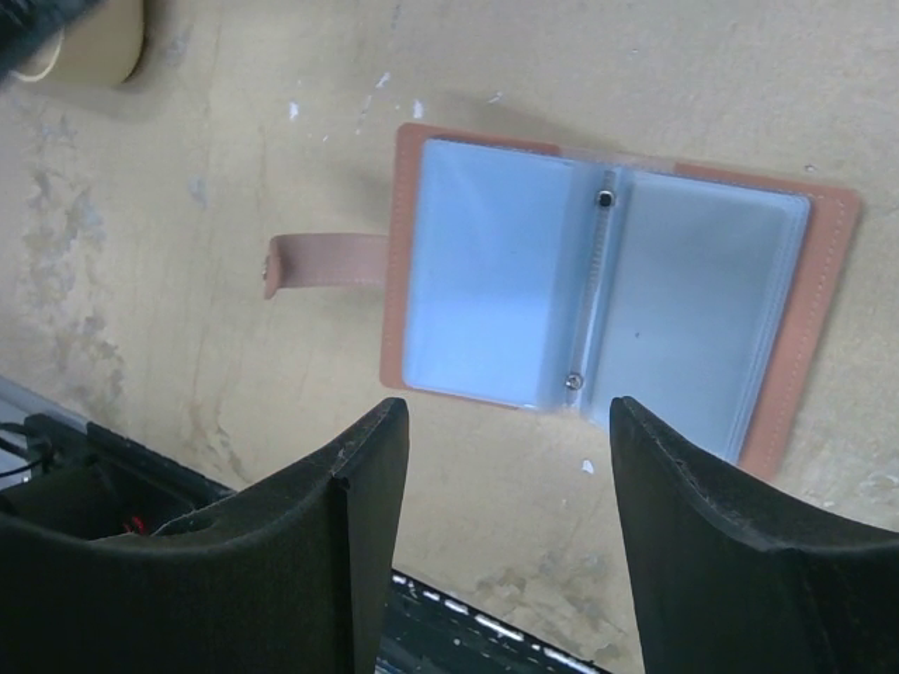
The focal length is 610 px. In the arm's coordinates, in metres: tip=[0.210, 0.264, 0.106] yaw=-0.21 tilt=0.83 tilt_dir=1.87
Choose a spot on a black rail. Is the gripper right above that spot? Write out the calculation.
Black rail: pixel (468, 611)
Spot straight below the gripper: (617, 348)
Error right in the picture ≈ -0.080 m
Error up in the picture ≈ -0.146 m
Picture right, in the arm's axes = (cos(yaw), sin(yaw)) = (cos(-0.21), sin(-0.21)) = (0.978, -0.208)
Picture up, in the arm's axes = (-sin(yaw), cos(yaw)) = (0.208, 0.978)
Move = error right × picture right + error up × picture up = -0.080 × (0.978, -0.208) + (-0.146) × (0.208, 0.978) = (-0.109, -0.126) m
Goal = tip + move = (0.210, 0.264) + (-0.109, -0.126) = (0.101, 0.138) m
Length of the move = √((-0.109)² + (-0.126)²) = 0.167 m
Lined up (within 0.02 m)? 0.167 ≥ 0.02, so no
